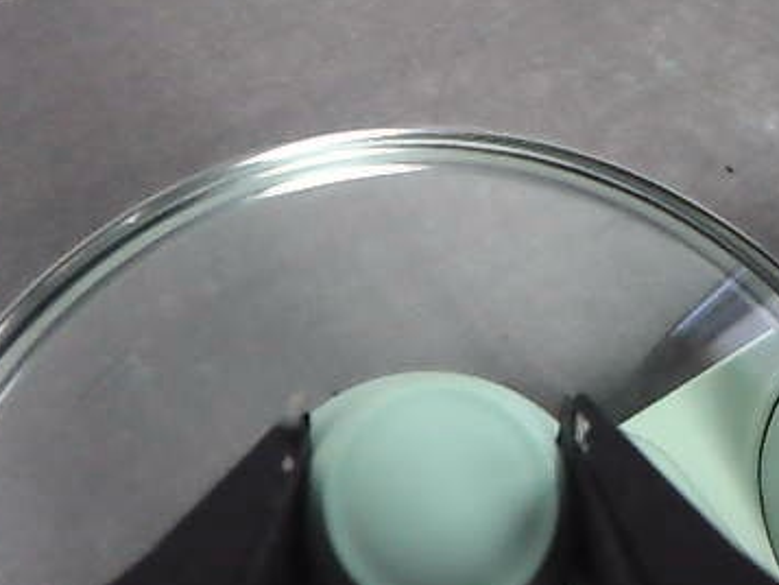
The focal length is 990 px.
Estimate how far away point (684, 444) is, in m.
0.322
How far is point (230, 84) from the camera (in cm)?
50.0
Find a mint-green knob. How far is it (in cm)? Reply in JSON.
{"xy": [433, 466], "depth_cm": 10.6}
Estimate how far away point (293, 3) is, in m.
0.534
